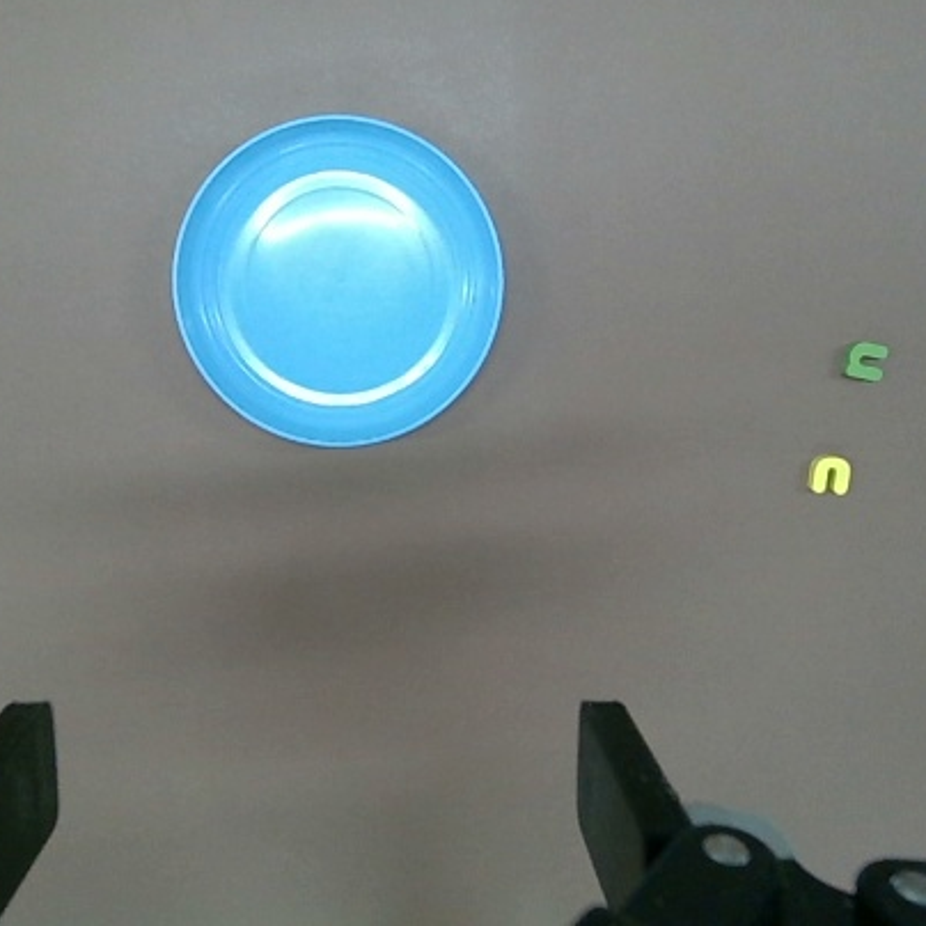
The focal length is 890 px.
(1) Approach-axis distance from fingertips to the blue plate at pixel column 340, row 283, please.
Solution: 39.3 cm
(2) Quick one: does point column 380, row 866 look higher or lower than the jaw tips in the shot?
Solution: lower
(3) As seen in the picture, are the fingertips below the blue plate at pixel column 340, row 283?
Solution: yes
